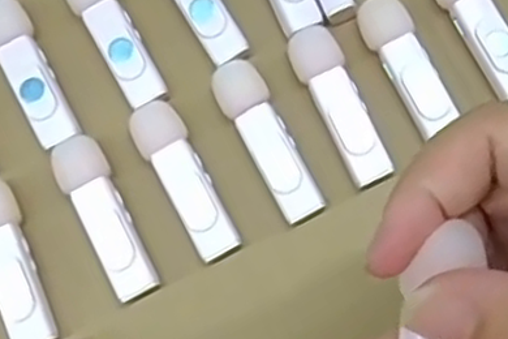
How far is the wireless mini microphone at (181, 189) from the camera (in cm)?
32.2
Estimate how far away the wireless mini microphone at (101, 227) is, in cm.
31.9
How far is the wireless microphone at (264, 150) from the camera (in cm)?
32.4
